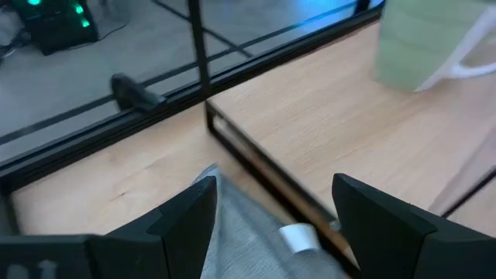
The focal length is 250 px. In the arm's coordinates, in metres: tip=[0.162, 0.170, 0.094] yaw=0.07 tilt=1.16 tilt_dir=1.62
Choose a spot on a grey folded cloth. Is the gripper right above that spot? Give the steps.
Grey folded cloth: pixel (248, 240)
Spot straight below the gripper: (261, 262)
Offset right in the image: about -0.009 m
Offset up in the image: about 0.014 m
Image right, in the arm's axes = (cos(yaw), sin(yaw)) = (cos(0.07), sin(0.07)) = (0.998, 0.070)
Image up, in the arm's axes = (-sin(yaw), cos(yaw)) = (-0.070, 0.998)
Move = offset right * image right + offset up * image up = -0.009 * (0.998, 0.070) + 0.014 * (-0.070, 0.998) = (-0.010, 0.013) m
New position = tip + move = (0.162, 0.170) + (-0.010, 0.013) = (0.152, 0.183) m
Distance to move = sqrt((-0.010)^2 + 0.013^2) = 0.016 m
Lined up (within 0.02 m)? 0.016 < 0.02, so yes
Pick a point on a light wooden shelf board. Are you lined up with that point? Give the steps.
Light wooden shelf board: pixel (333, 116)
Spot straight below the gripper: (261, 262)
Offset right in the image: about 0.066 m
Offset up in the image: about 0.116 m
Image right, in the arm's axes = (cos(yaw), sin(yaw)) = (cos(0.07), sin(0.07)) = (0.998, 0.070)
Image up, in the arm's axes = (-sin(yaw), cos(yaw)) = (-0.070, 0.998)
Move = offset right * image right + offset up * image up = 0.066 * (0.998, 0.070) + 0.116 * (-0.070, 0.998) = (0.058, 0.120) m
New position = tip + move = (0.162, 0.170) + (0.058, 0.120) = (0.220, 0.290) m
Distance to move = sqrt(0.058^2 + 0.120^2) = 0.133 m
Lined up (within 0.02 m)? 0.133 >= 0.02, so no
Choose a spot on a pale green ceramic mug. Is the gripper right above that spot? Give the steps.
Pale green ceramic mug: pixel (422, 39)
Spot straight below the gripper: (261, 262)
Offset right in the image: about 0.137 m
Offset up in the image: about 0.150 m
Image right, in the arm's axes = (cos(yaw), sin(yaw)) = (cos(0.07), sin(0.07)) = (0.998, 0.070)
Image up, in the arm's axes = (-sin(yaw), cos(yaw)) = (-0.070, 0.998)
Move = offset right * image right + offset up * image up = 0.137 * (0.998, 0.070) + 0.150 * (-0.070, 0.998) = (0.126, 0.159) m
New position = tip + move = (0.162, 0.170) + (0.126, 0.159) = (0.288, 0.329) m
Distance to move = sqrt(0.126^2 + 0.159^2) = 0.203 m
Lined up (within 0.02 m)? 0.203 >= 0.02, so no
